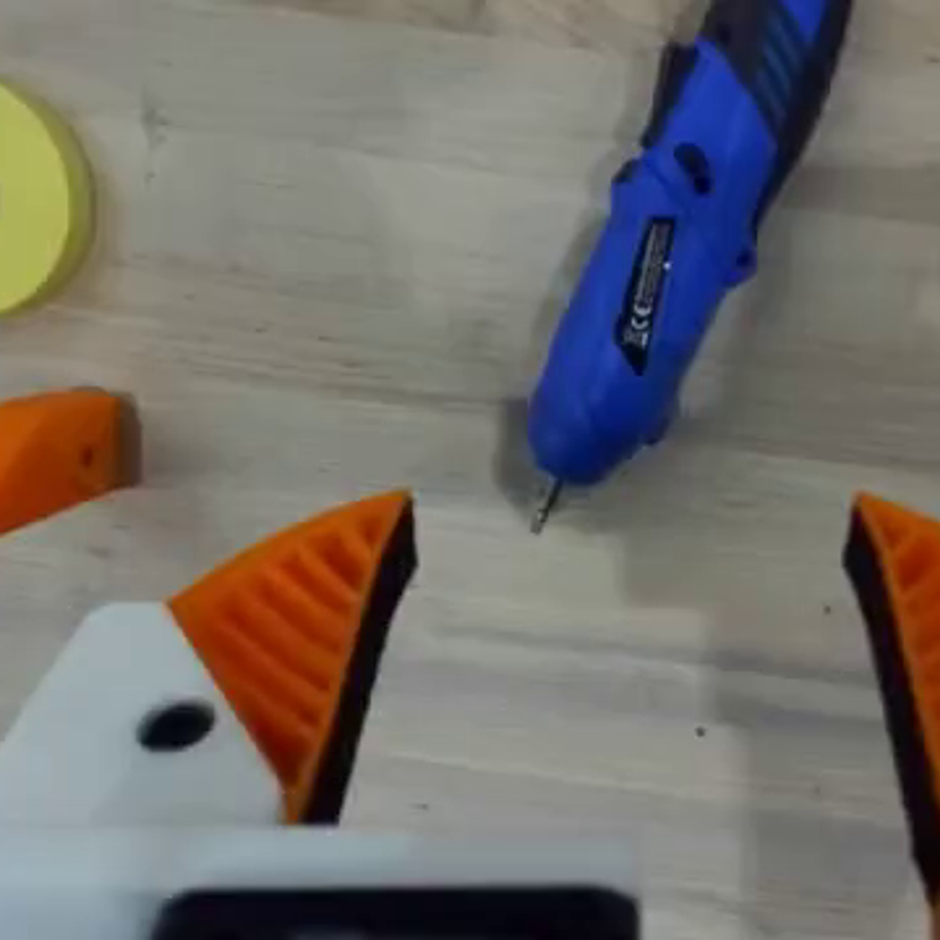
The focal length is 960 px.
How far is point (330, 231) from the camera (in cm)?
36.1
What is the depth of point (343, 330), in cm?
36.4
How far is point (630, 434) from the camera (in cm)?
32.7
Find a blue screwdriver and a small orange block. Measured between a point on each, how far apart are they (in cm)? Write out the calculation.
Blue screwdriver: pixel (750, 77), depth ≈ 30.6 cm
Small orange block: pixel (48, 453), depth ≈ 32.4 cm
Gap in the image plane ≈ 26.5 cm
Depth gap = 32.4 − 30.6 = 1.8 cm
Straight-line distance = √(gap in the image plane² + depth gap²) = √(26.5² + 1.8²) = 26.6 cm
